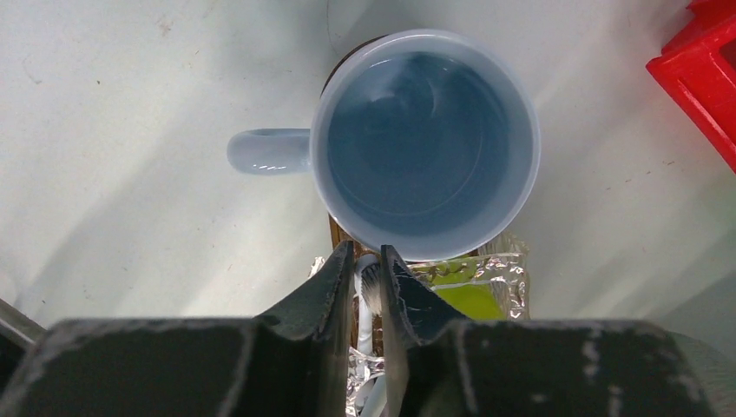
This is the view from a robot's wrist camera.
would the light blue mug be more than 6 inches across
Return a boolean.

False

